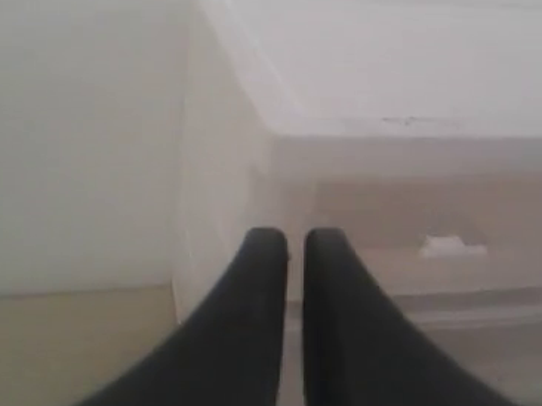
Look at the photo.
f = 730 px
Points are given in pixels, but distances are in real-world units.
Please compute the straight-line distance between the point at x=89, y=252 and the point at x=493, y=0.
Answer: 34.9 centimetres.
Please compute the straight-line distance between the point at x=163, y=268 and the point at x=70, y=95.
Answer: 15.4 centimetres.
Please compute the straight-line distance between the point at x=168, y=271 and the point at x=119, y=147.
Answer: 11.0 centimetres.
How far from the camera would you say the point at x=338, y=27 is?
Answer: 43.7 centimetres.
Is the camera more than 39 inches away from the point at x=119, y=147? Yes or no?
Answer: No.
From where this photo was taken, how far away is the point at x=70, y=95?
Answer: 48.8 centimetres.
